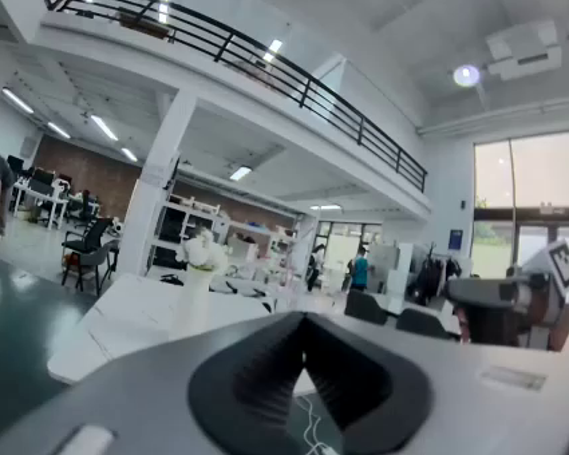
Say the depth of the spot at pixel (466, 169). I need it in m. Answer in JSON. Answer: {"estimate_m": 3.675}
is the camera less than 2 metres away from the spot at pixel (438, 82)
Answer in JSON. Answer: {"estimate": false}
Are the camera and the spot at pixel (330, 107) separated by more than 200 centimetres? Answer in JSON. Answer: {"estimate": true}
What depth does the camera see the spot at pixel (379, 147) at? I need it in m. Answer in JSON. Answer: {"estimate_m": 3.588}
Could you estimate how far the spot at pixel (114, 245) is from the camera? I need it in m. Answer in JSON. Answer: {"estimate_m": 2.396}
